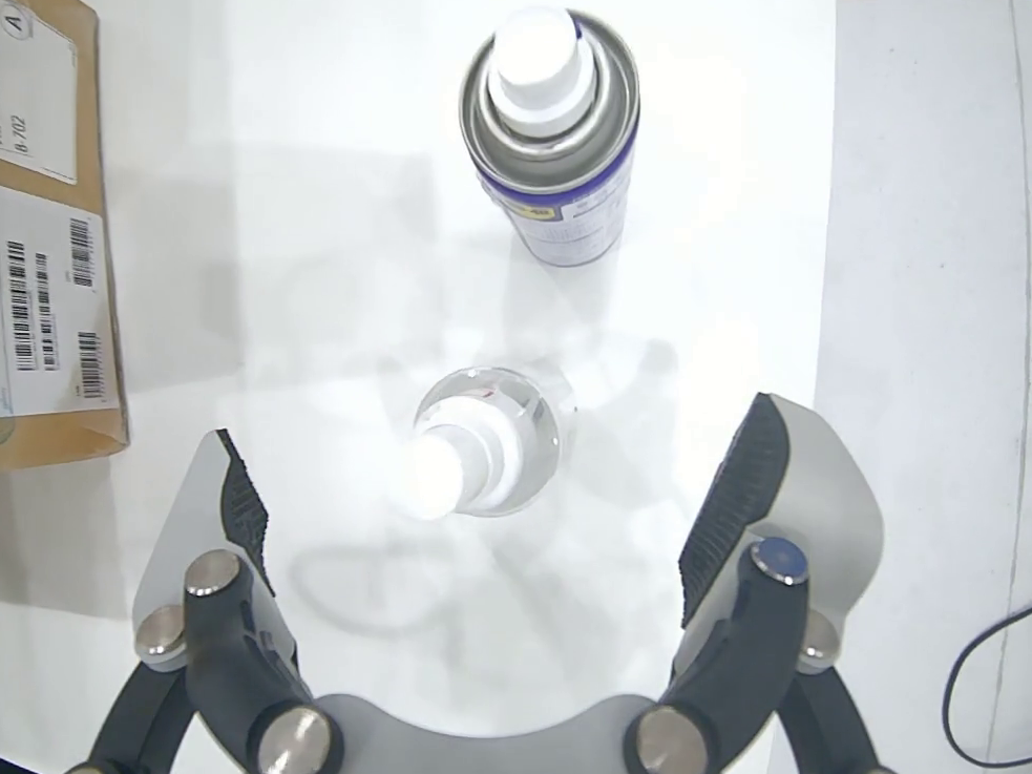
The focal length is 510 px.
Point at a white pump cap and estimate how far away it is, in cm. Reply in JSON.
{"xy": [544, 77], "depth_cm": 10.1}
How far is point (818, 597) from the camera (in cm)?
8.0
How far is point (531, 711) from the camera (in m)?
0.231
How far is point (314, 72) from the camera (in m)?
0.229
